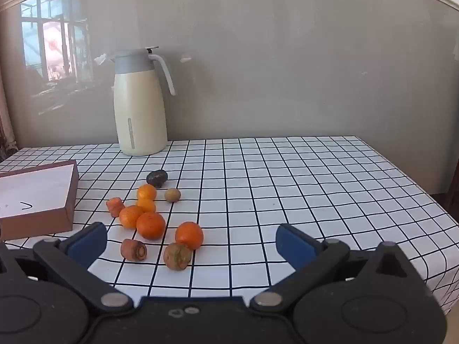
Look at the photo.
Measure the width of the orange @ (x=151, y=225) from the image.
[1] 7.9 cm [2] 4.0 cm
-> 2
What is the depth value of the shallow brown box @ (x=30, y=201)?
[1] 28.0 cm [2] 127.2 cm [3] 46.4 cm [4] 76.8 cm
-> 3
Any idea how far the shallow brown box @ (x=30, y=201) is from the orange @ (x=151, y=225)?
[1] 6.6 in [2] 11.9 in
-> 2
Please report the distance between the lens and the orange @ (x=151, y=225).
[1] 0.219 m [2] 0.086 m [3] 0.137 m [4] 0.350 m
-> 4
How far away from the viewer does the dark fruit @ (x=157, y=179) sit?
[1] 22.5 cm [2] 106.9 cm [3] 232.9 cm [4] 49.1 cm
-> 4
